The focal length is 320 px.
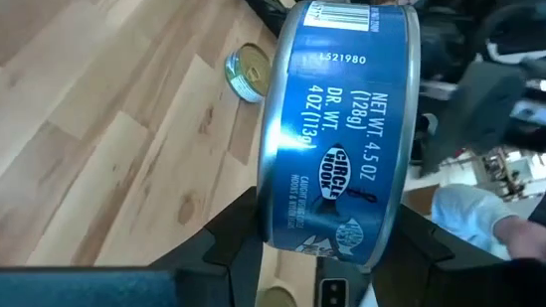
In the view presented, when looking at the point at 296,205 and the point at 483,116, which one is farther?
the point at 483,116

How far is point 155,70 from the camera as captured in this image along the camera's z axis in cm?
37.2

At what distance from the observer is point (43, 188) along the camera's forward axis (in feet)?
0.831

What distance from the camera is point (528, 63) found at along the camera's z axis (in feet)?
0.564

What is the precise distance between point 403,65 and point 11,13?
13.01 inches

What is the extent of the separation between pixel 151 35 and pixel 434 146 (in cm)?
34.2

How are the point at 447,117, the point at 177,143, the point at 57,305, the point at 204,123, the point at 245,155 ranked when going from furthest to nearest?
1. the point at 245,155
2. the point at 204,123
3. the point at 177,143
4. the point at 447,117
5. the point at 57,305

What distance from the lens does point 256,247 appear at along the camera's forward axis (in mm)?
87

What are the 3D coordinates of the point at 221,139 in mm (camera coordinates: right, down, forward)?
(-67, -18, 424)

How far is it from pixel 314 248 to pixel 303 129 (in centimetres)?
3.4

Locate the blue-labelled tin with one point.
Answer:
[340,128]

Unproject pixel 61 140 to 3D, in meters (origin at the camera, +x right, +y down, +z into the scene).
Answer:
(-0.177, -0.011, 0.273)

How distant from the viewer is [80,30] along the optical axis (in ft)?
1.027

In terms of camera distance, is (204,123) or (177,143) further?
(204,123)

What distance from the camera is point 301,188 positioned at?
3.12 inches

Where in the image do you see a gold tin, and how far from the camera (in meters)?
(244,71), 0.461 meters

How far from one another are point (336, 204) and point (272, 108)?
2.8 cm

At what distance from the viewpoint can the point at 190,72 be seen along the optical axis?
415 mm

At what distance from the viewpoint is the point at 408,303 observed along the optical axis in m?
0.069
